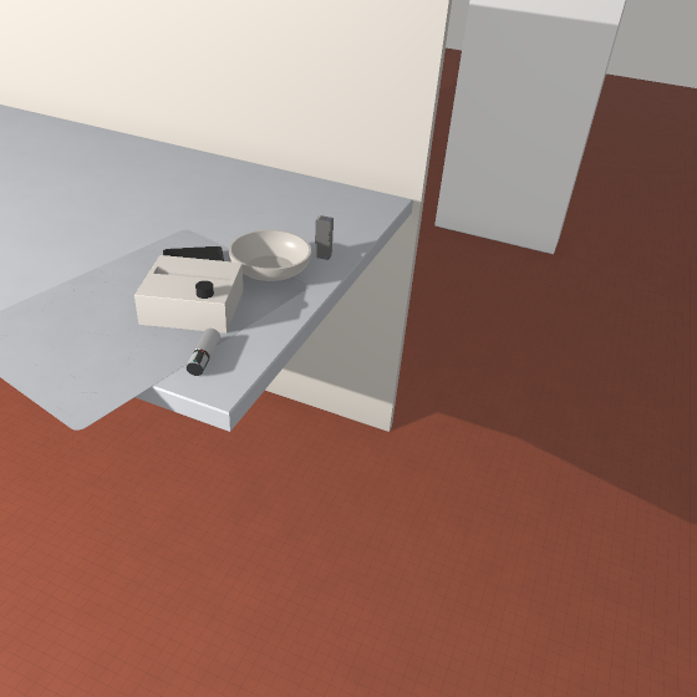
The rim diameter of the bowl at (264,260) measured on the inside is 11 cm.
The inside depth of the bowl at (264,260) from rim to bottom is 3 cm.
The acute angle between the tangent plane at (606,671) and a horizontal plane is 0 deg.
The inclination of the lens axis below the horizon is 37 deg.
